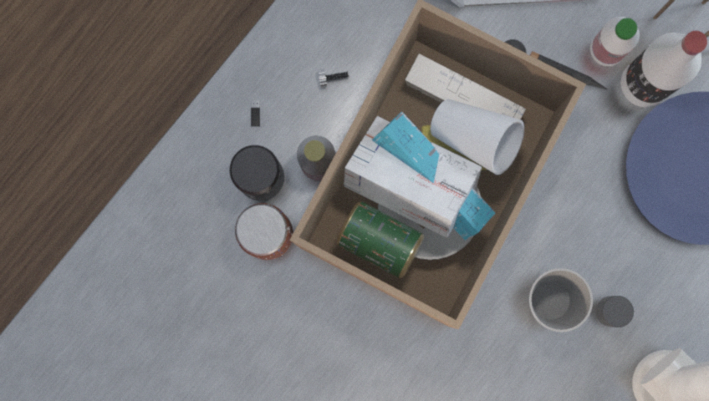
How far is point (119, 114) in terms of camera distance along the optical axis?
2.57m

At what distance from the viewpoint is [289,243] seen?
6.131 ft

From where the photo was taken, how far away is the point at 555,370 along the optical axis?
188.2 centimetres

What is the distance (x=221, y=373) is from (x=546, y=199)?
56.8 cm

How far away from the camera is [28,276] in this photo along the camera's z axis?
8.358 feet

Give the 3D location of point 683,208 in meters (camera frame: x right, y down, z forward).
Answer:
(0.506, 0.012, 1.897)

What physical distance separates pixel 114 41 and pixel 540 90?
1.10m

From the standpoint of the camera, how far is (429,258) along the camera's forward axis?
1.84 metres

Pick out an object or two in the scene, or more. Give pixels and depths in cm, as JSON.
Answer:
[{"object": "bottle", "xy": [663, 68], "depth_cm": 170.8}, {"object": "cup", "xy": [561, 300], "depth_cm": 188.7}]

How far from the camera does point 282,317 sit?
1895mm

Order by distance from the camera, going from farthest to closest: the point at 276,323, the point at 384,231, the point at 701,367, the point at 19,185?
1. the point at 19,185
2. the point at 276,323
3. the point at 384,231
4. the point at 701,367

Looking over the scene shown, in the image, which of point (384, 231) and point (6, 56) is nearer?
point (384, 231)

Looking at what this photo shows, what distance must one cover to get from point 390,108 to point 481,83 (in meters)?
0.15

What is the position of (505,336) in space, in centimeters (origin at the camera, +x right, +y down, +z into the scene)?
(23.1, 20.8, 188.8)

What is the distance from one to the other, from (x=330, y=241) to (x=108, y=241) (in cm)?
34.5

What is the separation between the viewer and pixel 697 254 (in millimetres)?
1895

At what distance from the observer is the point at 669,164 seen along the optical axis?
1.90m

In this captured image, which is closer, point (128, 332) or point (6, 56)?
point (128, 332)
